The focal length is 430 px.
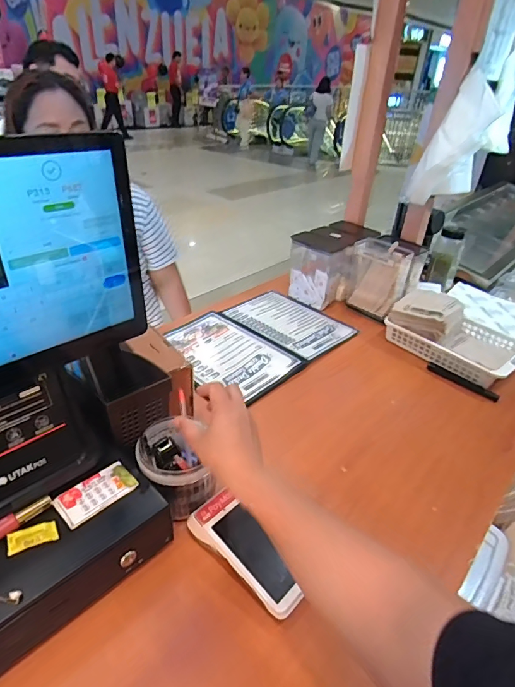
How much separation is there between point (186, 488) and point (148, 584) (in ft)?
0.40

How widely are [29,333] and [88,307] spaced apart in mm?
66

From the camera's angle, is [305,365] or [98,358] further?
[305,365]

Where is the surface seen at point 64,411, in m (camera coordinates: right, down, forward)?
(-0.237, 0.083, 0.525)

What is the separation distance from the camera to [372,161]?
1.23 meters

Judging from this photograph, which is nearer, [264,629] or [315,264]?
[264,629]

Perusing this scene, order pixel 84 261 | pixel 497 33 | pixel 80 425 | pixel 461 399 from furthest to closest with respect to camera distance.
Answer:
pixel 497 33, pixel 461 399, pixel 80 425, pixel 84 261

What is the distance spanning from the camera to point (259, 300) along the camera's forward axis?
4.014 feet

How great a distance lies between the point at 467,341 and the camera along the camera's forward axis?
1038 millimetres

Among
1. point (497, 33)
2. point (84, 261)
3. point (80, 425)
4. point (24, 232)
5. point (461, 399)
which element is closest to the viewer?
point (24, 232)

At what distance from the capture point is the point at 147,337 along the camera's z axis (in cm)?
74.7

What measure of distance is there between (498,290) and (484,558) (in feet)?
2.84

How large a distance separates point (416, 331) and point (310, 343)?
0.25m

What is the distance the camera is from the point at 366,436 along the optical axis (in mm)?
791

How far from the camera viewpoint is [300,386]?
904 mm

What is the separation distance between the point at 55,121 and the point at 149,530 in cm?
94.1

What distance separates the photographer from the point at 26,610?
18.29 inches

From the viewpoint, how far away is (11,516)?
494 millimetres

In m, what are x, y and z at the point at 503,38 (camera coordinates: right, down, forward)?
(0.601, -0.744, 1.043)

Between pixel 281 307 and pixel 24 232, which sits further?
pixel 281 307

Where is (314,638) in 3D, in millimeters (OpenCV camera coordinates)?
(67, 345, 500)

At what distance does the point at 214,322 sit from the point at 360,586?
30.86 inches

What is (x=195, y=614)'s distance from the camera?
20.18 inches
